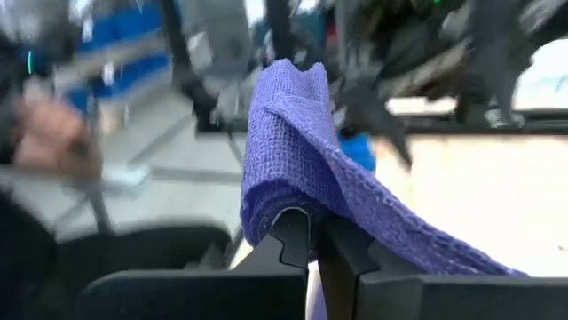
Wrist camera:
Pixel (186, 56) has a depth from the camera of 668 mm.
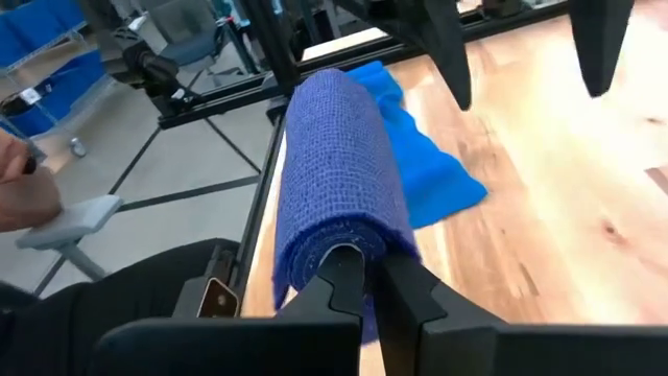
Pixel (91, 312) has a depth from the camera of 558 mm.
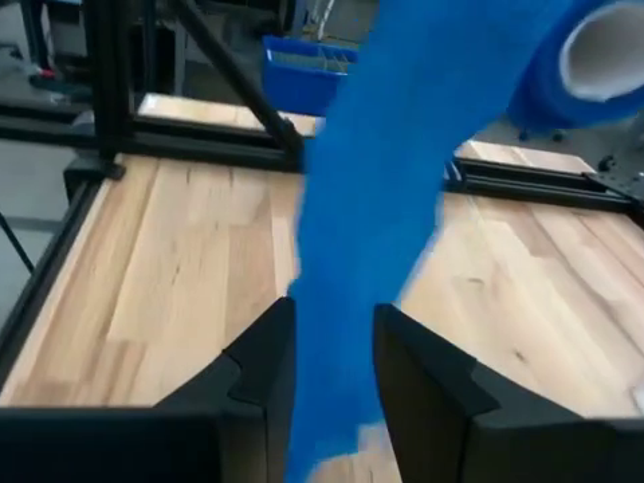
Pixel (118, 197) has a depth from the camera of 440 mm.
